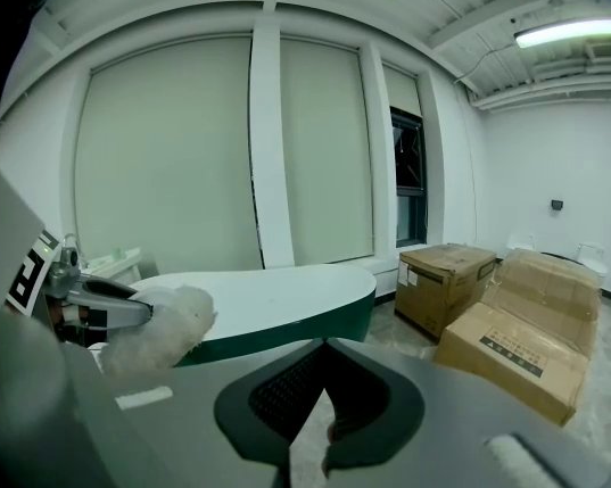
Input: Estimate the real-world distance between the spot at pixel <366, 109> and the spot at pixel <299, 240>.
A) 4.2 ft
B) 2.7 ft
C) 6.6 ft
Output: A
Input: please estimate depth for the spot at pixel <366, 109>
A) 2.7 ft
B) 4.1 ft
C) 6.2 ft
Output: B
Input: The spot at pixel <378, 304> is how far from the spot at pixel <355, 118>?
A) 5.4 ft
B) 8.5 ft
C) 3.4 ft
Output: A
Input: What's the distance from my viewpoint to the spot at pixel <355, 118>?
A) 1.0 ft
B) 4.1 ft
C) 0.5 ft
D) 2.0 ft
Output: B
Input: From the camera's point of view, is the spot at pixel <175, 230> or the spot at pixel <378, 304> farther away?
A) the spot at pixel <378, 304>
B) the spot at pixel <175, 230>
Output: A
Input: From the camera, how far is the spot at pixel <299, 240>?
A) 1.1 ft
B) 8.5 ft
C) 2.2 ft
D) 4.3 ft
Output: D
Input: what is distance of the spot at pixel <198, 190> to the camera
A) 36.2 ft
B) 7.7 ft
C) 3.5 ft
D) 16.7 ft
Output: C
